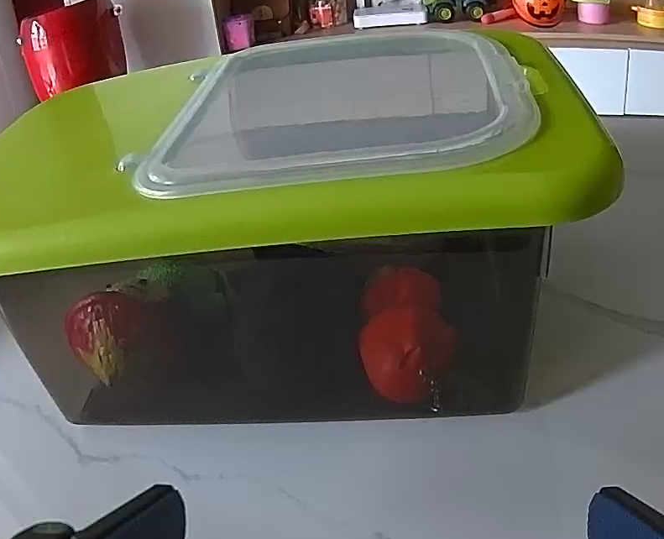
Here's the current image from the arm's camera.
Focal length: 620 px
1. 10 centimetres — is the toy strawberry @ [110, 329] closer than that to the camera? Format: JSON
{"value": false}
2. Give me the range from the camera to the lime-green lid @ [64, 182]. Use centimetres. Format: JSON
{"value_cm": 31}
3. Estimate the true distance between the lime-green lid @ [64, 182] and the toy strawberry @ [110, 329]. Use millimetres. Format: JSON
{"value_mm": 84}
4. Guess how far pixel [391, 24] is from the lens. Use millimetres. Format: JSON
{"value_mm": 1876}
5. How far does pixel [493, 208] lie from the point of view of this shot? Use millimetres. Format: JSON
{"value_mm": 249}
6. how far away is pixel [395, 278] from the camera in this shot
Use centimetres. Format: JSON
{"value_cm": 29}
